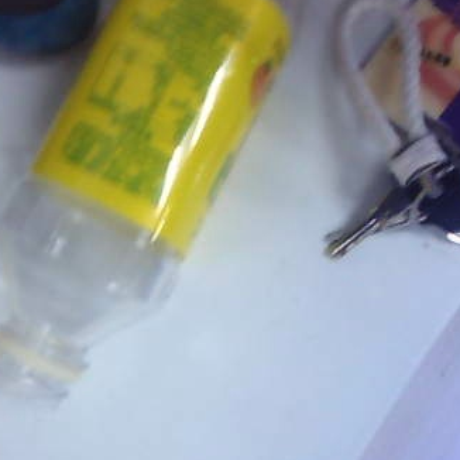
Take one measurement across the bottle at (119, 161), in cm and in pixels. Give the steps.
Physical size ≈ 5.6 cm
Endpoints: (51, 128), (209, 205)
Apparent size = √((209 − 51)² + (205 − 128)²) = 176 px
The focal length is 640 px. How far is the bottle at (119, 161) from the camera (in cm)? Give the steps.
Depth = focal length × physical size ÷ apparent size = 640 × 5.6 ÷ 176 = 20.4 cm
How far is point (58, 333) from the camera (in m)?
0.21
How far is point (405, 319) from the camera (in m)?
0.25
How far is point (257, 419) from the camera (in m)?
0.25
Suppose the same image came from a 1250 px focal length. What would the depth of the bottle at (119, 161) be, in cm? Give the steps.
Depth = focal length × physical size ÷ apparent size = 1250 × 5.6 ÷ 176 = 39.8 cm
